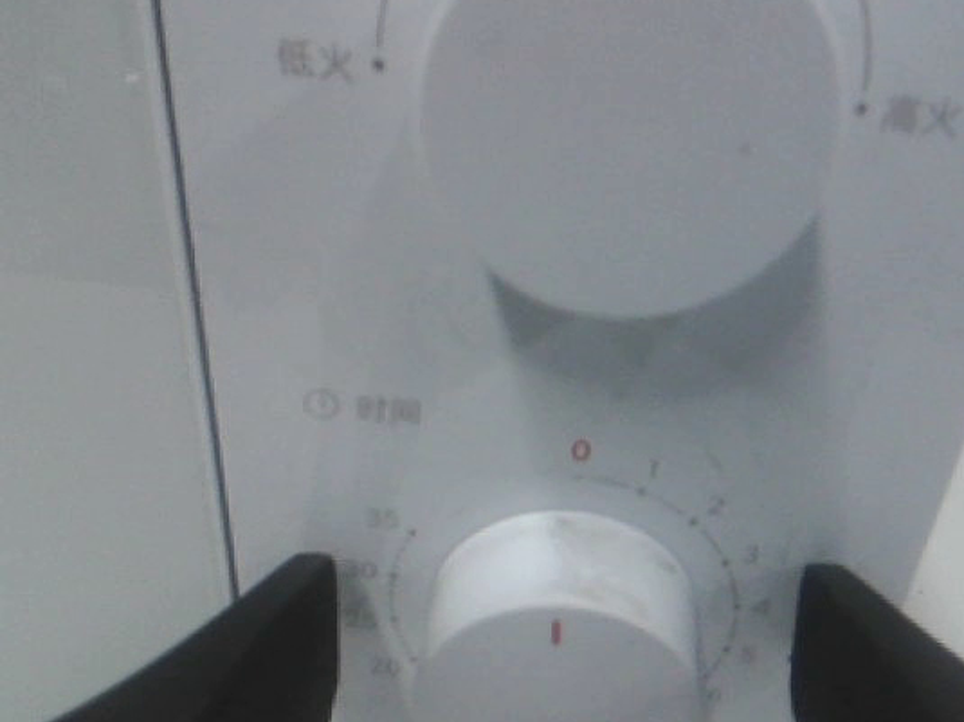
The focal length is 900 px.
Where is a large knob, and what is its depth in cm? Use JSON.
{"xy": [626, 143], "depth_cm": 7.6}
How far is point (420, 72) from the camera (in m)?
0.074
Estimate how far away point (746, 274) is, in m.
0.083
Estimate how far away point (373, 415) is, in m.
0.108
